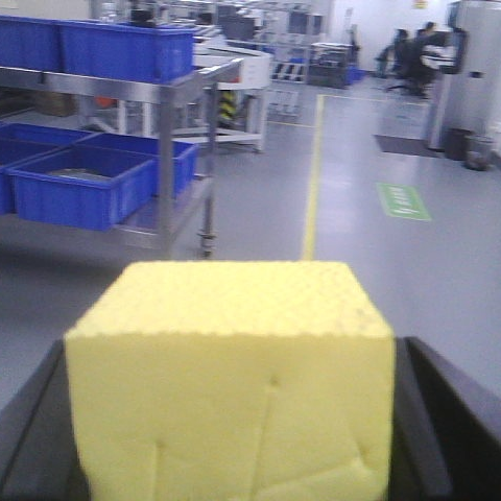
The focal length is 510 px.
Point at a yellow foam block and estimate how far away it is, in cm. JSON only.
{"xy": [231, 387], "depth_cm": 7.6}
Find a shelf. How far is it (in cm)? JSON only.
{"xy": [163, 146], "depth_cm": 170.2}
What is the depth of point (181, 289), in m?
0.089
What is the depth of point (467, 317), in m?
2.360
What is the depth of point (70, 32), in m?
1.246
